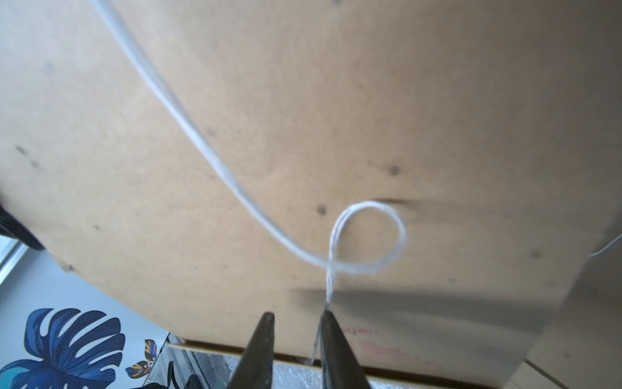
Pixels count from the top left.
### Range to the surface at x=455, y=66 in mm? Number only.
44

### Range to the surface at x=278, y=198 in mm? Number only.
70

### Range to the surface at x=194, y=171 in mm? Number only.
69

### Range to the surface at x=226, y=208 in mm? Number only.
77

